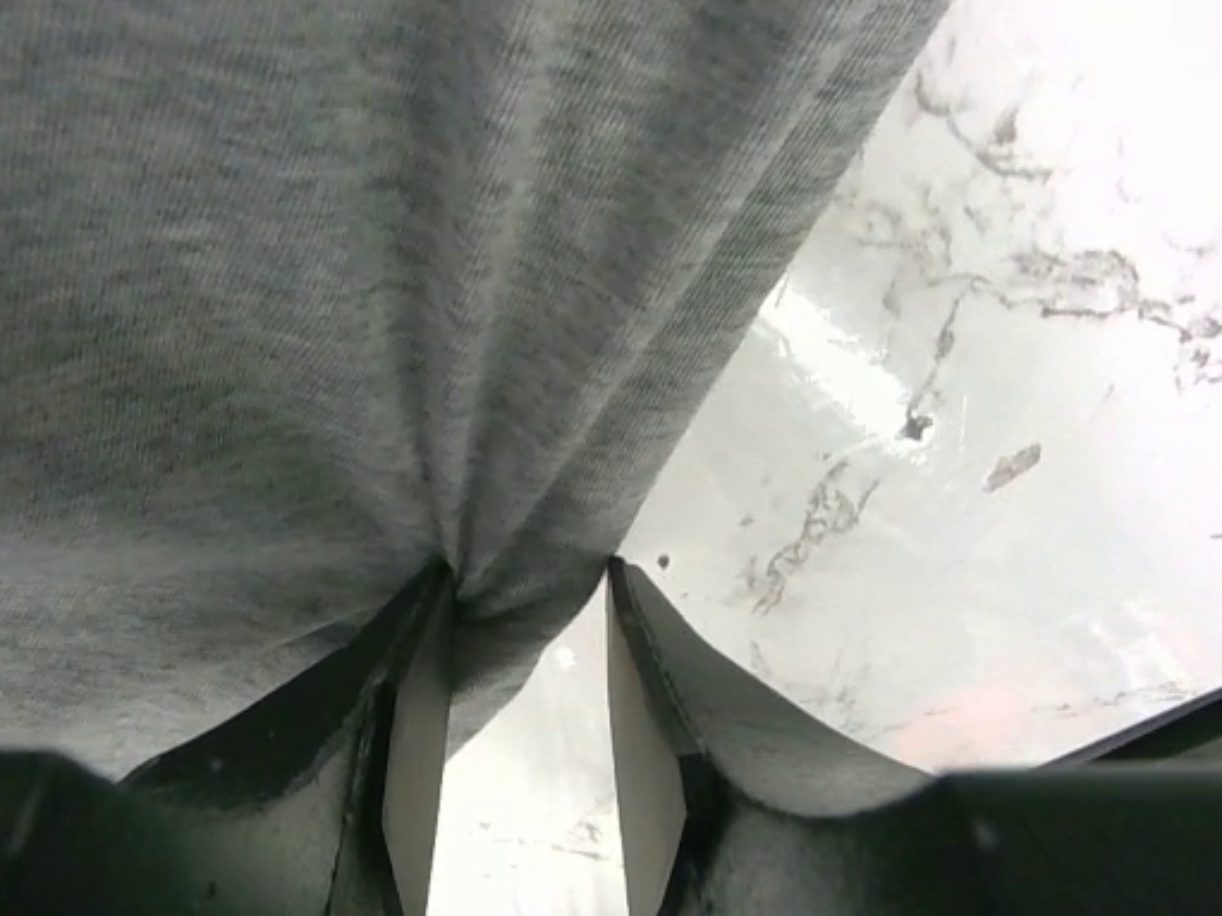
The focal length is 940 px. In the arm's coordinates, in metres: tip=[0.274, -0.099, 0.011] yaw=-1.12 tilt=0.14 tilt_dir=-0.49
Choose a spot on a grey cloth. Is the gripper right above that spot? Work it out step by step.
Grey cloth: pixel (247, 252)
Where the gripper would land: (525, 581)
Gap right in the picture ~ -0.028 m
Gap up in the picture ~ 0.066 m
Picture right, in the arm's axes = (cos(yaw), sin(yaw)) = (cos(-1.12), sin(-1.12)) = (0.436, -0.900)
Picture up, in the arm's axes = (-sin(yaw), cos(yaw)) = (0.900, 0.436)
Move = gap right * picture right + gap up * picture up = -0.028 * (0.436, -0.900) + 0.066 * (0.900, 0.436) = (0.047, 0.054) m
New position = tip + move = (0.274, -0.099) + (0.047, 0.054) = (0.321, -0.045) m
Length of the move = sqrt(0.047**2 + 0.054**2) = 0.072 m
Lined up (within 0.02 m)? 0.072 >= 0.02, so no
